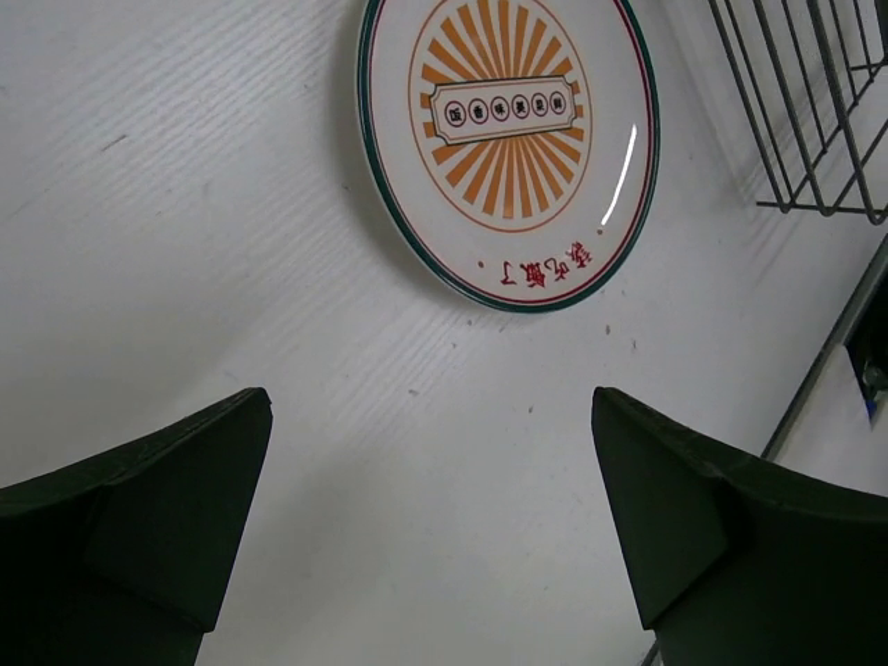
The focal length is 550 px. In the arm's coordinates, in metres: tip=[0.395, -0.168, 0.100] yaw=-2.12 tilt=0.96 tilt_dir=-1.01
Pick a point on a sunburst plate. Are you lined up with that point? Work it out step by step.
Sunburst plate: at (507, 139)
Going straight down, the gripper lands at: (320, 368)
Error right in the image ≈ 0.089 m
Error up in the image ≈ 0.104 m
Image right, in the arm's axes = (cos(yaw), sin(yaw)) = (cos(-2.12), sin(-2.12)) = (-0.522, -0.853)
Image up, in the arm's axes = (-sin(yaw), cos(yaw)) = (0.853, -0.522)
Move = error right × image right + error up × image up = 0.089 × (-0.522, -0.853) + 0.104 × (0.853, -0.522) = (0.042, -0.130) m
New position = tip + move = (0.395, -0.168) + (0.042, -0.130) = (0.437, -0.298) m
Length of the move = √(0.042² + (-0.130)²) = 0.137 m
Lined up (within 0.02 m)? 0.137 ≥ 0.02, so no
